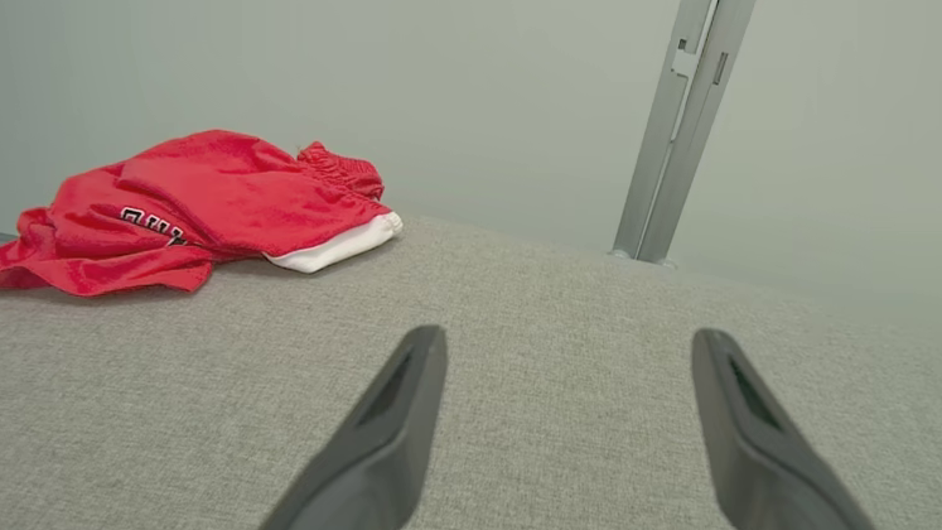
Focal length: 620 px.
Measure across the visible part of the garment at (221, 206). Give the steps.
Physical size ≈ 23.6 cm
Opposite edges: (16, 239), (381, 182)
Size in the image = √((381 − 16)² + (239 − 182)²) = 369 px
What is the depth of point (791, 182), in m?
0.75
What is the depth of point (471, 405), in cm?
28.8
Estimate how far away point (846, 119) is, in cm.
71.2
